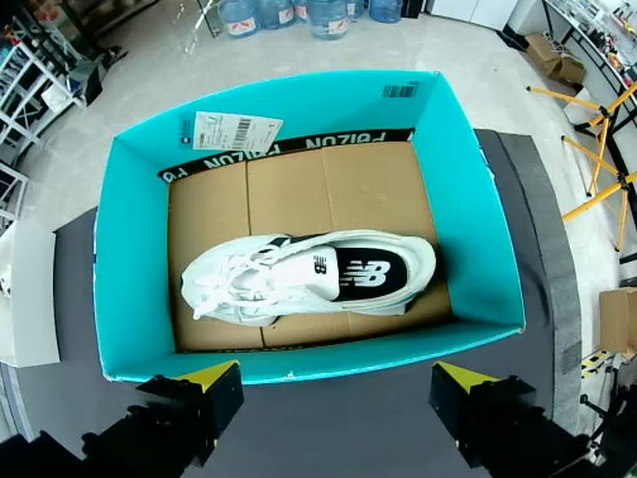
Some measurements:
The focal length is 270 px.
The spot at <364, 105> lies at roughly 0.295 meters from the camera.
Between the spot at <479, 92> and the spot at <279, 143>, the one that comes first in depth is the spot at <279, 143>.
The 3D distance between the spot at <279, 143> and the spot at <368, 99> comes to 0.136 meters.
The range offset of the spot at <341, 57> beyond the spot at <249, 445> is 1.220 meters.
